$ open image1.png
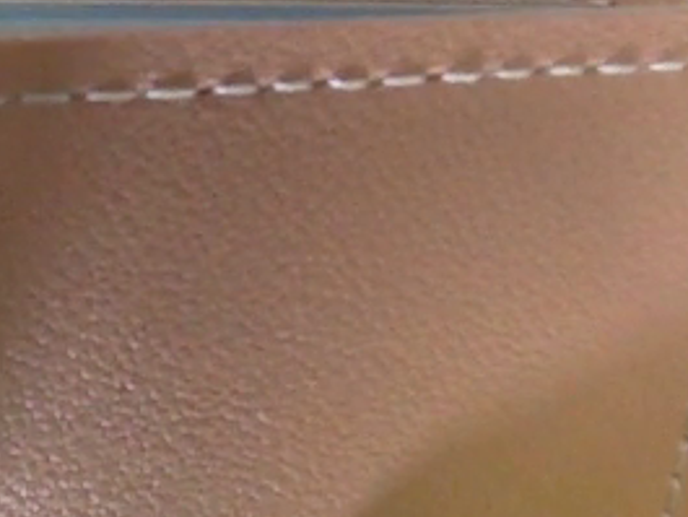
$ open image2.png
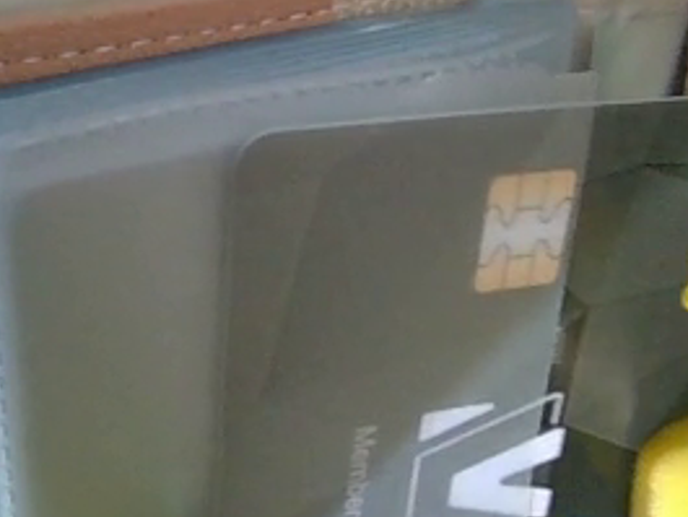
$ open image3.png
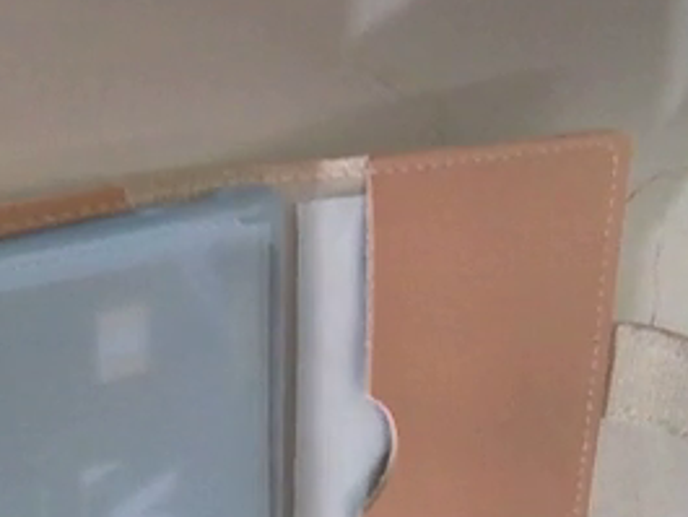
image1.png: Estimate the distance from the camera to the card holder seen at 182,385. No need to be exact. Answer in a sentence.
The card holder seen at 182,385 has a depth from the camera of 57 mm.
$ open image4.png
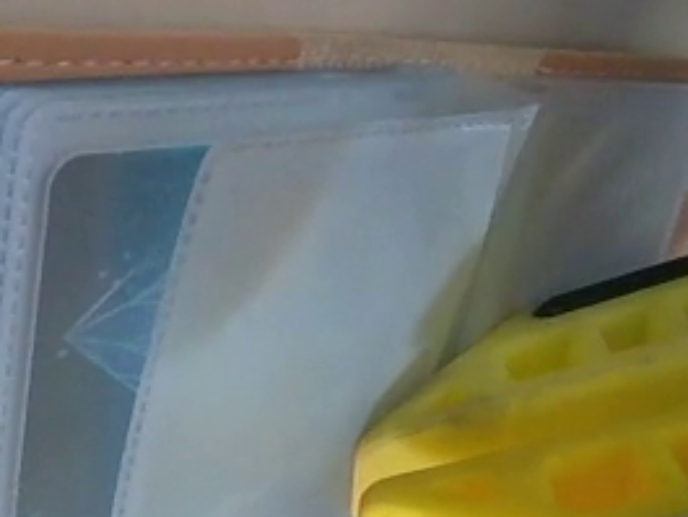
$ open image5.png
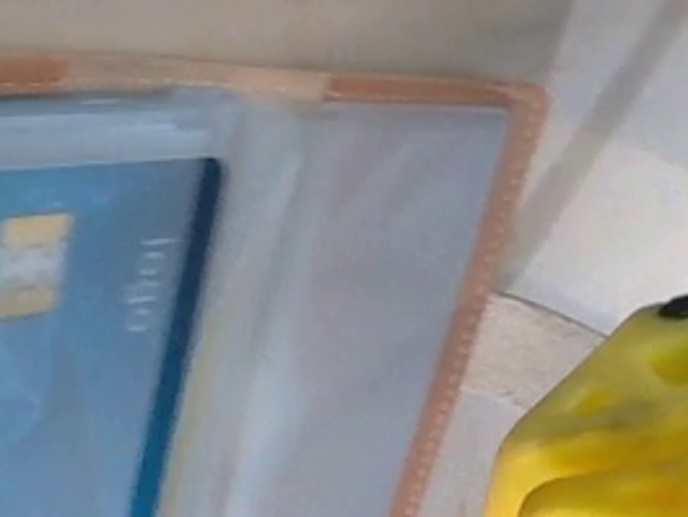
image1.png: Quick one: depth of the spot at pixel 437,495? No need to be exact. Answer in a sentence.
The estimated depth of the spot at pixel 437,495 from the camera is 65 mm.
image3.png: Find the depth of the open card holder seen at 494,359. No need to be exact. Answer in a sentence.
From the lens, the open card holder seen at 494,359 is about 194 mm away.
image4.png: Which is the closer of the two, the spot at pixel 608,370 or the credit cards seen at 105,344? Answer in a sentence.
Comparing the spot at pixel 608,370 and the credit cards seen at 105,344, the smaller distance from the camera belongs to the credit cards seen at 105,344.
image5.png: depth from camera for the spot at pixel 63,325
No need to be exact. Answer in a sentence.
The spot at pixel 63,325 appears at a camera distance of 116 mm.
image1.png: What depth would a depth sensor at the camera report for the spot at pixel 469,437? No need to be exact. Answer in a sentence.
The spot at pixel 469,437 lies at roughly 64 mm from the camera.
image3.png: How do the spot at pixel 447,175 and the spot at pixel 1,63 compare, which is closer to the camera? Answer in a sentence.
Depth-wise, of the spot at pixel 447,175 and the spot at pixel 1,63, the nearer is the spot at pixel 1,63.
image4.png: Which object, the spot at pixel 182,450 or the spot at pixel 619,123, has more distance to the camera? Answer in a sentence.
Of the two, the spot at pixel 182,450 and the spot at pixel 619,123, the farther is the spot at pixel 619,123.
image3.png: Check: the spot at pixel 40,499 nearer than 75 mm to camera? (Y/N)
N
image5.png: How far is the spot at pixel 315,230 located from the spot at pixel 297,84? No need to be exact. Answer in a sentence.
Taking depth into account, the spot at pixel 315,230 and the spot at pixel 297,84 are 26 mm apart.
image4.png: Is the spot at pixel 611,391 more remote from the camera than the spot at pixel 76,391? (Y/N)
Y
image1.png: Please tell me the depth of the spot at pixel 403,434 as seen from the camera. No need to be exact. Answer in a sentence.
The spot at pixel 403,434 is at a depth of 62 mm.
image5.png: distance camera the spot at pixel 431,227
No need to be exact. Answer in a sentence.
The distance between the lens and the spot at pixel 431,227 is 182 mm.
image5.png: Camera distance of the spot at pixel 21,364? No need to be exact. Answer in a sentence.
The z-distance from the camera to the spot at pixel 21,364 is 114 mm.
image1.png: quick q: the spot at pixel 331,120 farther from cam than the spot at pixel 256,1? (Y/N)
N
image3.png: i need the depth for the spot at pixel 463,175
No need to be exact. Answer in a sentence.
Looking through the camera, the spot at pixel 463,175 is about 179 mm away.
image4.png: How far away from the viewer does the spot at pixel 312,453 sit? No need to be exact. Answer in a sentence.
The spot at pixel 312,453 has a depth from the camera of 140 mm.
